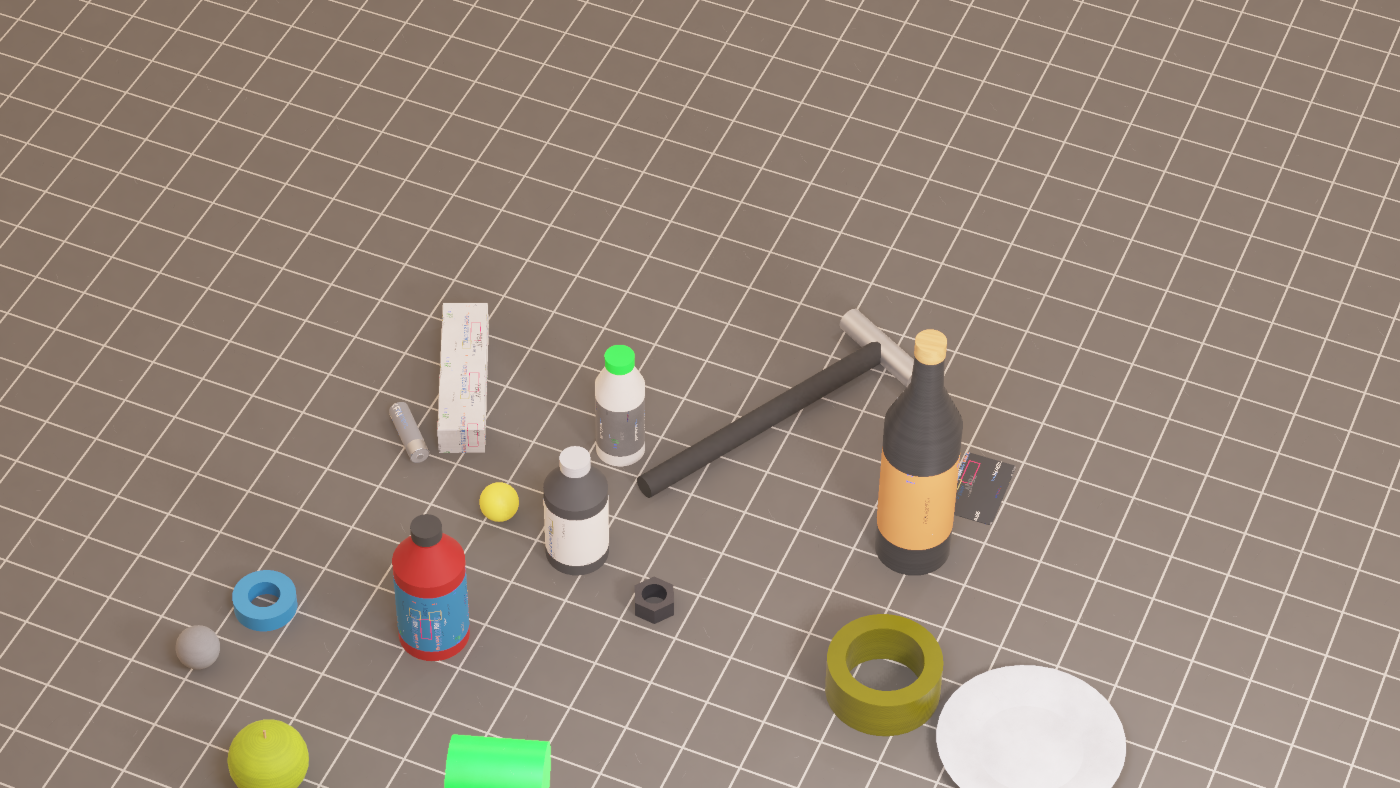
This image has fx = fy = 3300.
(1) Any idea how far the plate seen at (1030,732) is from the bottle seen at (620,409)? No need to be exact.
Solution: Straight line: 0.5 m.
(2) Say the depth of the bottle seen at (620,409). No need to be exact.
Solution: The depth is 3.3 m.
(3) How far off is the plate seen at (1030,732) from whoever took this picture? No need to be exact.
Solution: Depth: 3.2 m.
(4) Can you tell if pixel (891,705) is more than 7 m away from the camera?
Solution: nope
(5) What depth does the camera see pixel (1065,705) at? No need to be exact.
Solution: I'd say 3.2 m.
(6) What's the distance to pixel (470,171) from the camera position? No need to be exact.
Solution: 3.7 m.
